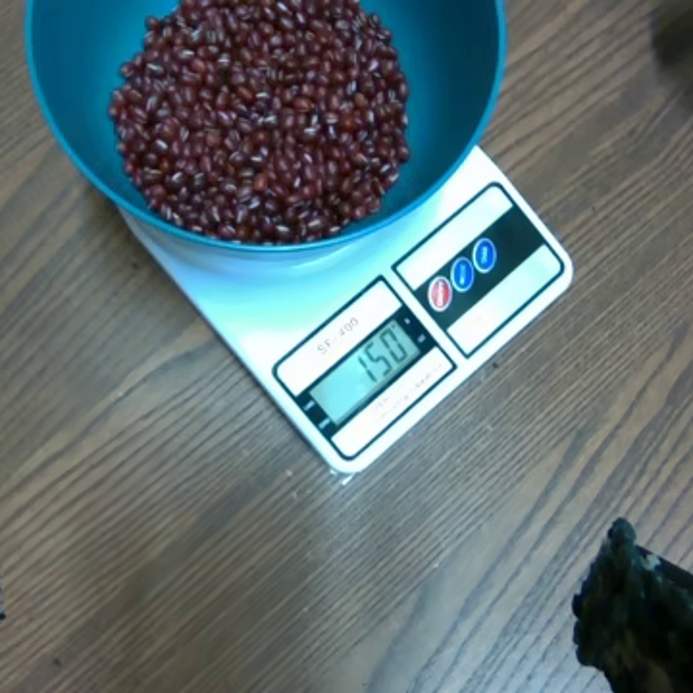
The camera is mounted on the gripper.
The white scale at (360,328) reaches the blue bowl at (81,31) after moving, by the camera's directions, 4 in to the left, 4 in up and 2 in back.
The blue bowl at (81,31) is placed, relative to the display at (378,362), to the left in this shot.
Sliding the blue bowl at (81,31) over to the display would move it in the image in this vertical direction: down.
